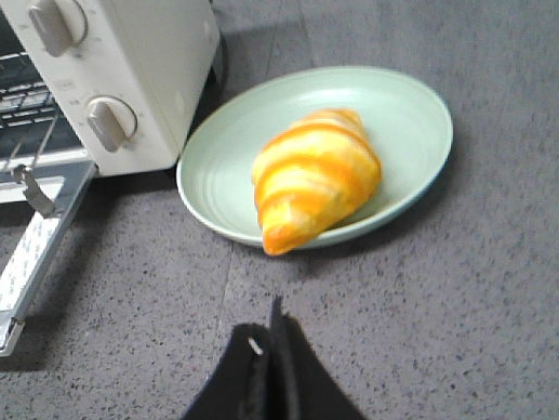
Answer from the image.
**Question:** Can you tell how far the plate seen at (x=218, y=176) is from the camera?
[A] 0.10 metres
[B] 0.20 metres
[C] 0.41 metres
**Answer:** [C] 0.41 metres

**Question:** Quick one: pixel (x=176, y=361) or pixel (x=101, y=139), which is farther out from the camera?
[A] pixel (x=176, y=361)
[B] pixel (x=101, y=139)
**Answer:** [B] pixel (x=101, y=139)

**Question:** Checking: how far is pixel (x=344, y=293) from my camera right now?
[A] 1.36 metres
[B] 2.84 metres
[C] 0.65 metres
[D] 0.31 metres
**Answer:** [D] 0.31 metres

**Question:** Which of these two is further from the camera: pixel (x=439, y=128), pixel (x=317, y=0)?
[A] pixel (x=439, y=128)
[B] pixel (x=317, y=0)
**Answer:** [B] pixel (x=317, y=0)

**Question:** How far is pixel (x=317, y=0) located from the plate seen at (x=218, y=176)?
[A] 0.66 metres
[B] 0.31 metres
**Answer:** [B] 0.31 metres

